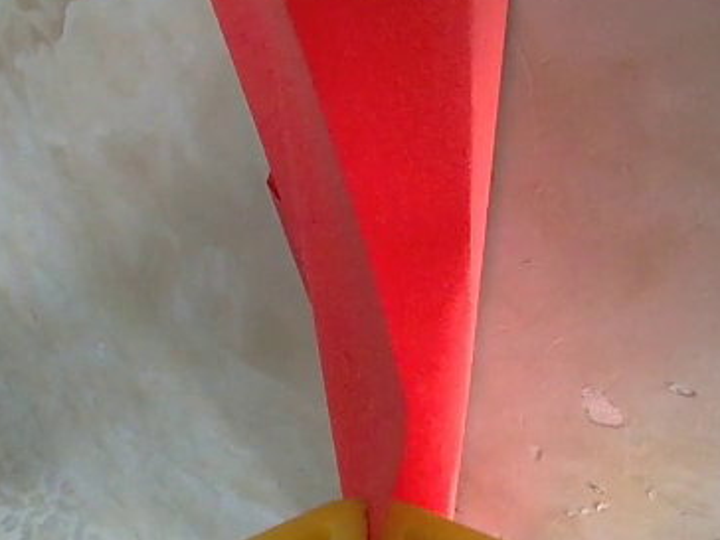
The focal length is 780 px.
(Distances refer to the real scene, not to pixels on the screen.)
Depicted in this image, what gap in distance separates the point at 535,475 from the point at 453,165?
0.06 meters

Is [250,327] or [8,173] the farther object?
[8,173]

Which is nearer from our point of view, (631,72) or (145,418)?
(631,72)

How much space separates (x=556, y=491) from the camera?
14.9 centimetres

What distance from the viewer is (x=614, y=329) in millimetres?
125

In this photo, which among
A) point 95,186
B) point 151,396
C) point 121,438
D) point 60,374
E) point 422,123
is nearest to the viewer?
point 422,123

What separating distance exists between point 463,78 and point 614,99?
2.4 centimetres

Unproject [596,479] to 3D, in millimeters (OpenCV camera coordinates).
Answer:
(43, 38, 141)

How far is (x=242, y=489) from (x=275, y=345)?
0.232 ft

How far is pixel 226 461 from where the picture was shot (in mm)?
246

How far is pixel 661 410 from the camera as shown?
125 mm

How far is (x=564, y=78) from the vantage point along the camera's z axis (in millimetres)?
113

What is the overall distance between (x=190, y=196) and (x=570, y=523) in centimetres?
11.8

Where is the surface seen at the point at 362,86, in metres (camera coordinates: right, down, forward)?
(0.001, -0.032, 0.134)

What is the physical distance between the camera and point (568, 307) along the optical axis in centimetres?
13.0

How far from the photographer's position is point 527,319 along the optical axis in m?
0.14

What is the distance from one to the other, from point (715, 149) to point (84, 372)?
10.29 inches

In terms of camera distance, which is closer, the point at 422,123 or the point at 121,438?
the point at 422,123

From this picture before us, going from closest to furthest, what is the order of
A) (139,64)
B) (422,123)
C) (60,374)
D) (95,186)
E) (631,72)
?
(631,72), (422,123), (139,64), (95,186), (60,374)

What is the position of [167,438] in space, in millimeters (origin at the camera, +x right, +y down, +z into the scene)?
(-67, 58, 272)

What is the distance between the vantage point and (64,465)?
376 millimetres

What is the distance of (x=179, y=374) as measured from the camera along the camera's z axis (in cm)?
24.5
